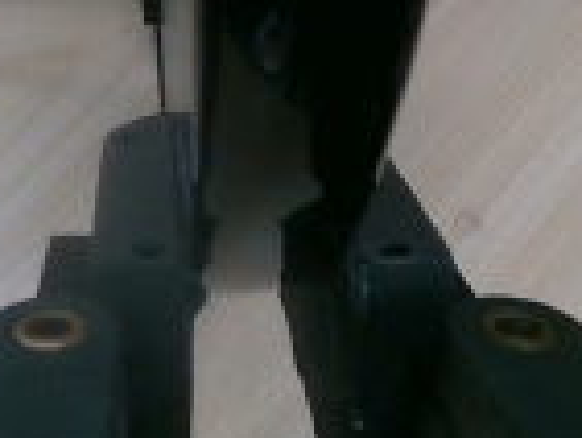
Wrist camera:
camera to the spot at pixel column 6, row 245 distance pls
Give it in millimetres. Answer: 172 mm.
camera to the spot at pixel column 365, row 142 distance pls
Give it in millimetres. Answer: 69 mm.
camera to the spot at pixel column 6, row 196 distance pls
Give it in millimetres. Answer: 175 mm.
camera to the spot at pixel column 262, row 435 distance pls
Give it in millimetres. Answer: 175 mm.
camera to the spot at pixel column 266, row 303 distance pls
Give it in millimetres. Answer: 184 mm.
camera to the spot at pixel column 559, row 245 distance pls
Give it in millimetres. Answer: 211 mm.
